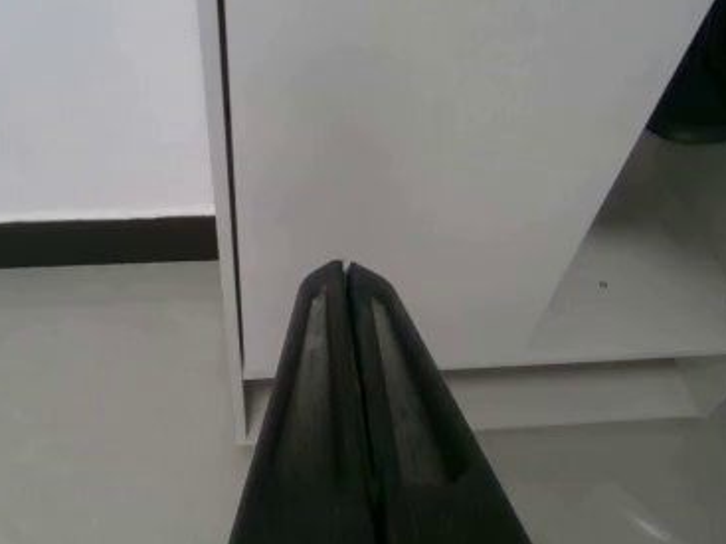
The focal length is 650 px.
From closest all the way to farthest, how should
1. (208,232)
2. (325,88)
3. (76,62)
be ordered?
(325,88)
(76,62)
(208,232)

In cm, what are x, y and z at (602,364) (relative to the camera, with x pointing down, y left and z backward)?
(9.6, -24.3, -69.3)

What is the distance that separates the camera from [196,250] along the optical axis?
70.0cm

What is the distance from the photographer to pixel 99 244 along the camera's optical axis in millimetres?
669

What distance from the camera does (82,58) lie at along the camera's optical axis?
0.54m

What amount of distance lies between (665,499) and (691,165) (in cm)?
31.8

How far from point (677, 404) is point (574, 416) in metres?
0.11

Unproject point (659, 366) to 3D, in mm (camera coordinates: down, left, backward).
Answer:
(100, -306, -706)

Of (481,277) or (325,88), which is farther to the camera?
(481,277)

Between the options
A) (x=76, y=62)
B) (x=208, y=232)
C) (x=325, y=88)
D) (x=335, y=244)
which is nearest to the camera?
(x=325, y=88)

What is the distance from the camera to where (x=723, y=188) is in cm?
62.1

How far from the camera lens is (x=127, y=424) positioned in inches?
23.14

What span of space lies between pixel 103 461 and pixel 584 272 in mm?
465

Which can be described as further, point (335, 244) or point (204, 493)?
point (204, 493)

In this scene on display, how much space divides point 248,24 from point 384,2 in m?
0.06

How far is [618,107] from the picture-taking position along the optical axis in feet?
1.17

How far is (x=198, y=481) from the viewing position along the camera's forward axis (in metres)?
0.57

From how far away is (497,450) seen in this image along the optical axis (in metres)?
0.63

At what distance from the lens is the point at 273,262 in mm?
400

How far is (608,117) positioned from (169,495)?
1.486ft

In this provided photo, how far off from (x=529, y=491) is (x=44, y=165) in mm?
552

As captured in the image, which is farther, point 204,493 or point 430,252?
point 204,493

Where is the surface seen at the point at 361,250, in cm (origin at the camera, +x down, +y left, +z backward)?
(-1.3, 0.3, -40.7)
